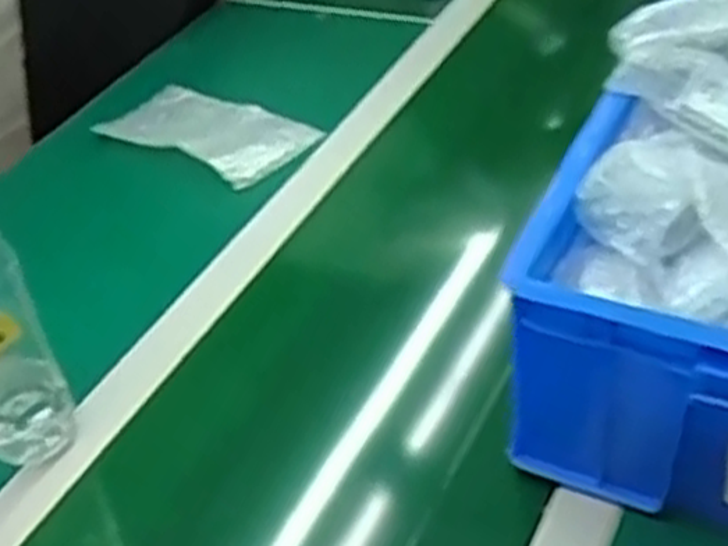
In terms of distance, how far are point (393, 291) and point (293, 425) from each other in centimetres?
34.2

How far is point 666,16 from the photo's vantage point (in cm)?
71.0

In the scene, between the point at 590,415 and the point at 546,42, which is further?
the point at 546,42

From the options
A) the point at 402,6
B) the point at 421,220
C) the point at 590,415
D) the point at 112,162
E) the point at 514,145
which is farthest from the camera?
the point at 421,220

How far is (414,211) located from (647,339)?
1.012 meters

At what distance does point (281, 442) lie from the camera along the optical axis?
6.120 feet

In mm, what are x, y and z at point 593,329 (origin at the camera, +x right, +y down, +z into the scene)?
(128, 31, 583)

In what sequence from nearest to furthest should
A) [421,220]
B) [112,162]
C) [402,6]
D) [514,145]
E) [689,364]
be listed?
[689,364], [112,162], [402,6], [514,145], [421,220]

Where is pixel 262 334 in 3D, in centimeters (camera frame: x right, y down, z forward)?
(-17.5, 10.7, 178.3)

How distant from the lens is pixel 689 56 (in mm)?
700

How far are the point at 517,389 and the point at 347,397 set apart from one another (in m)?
1.182

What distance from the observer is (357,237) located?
163.9cm

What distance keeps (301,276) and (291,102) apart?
450 mm

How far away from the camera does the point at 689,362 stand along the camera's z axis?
0.563 m

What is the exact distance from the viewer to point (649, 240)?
0.625m

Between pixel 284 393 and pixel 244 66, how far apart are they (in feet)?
2.334

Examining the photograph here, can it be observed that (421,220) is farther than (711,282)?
Yes

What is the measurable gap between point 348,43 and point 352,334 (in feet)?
2.036

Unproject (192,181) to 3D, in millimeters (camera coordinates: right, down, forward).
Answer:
(-165, -88, 998)

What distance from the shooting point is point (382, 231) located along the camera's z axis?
1.615 metres

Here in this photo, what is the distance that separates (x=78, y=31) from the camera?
3.967 feet

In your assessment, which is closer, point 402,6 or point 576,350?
point 576,350

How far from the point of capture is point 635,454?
2.102 ft
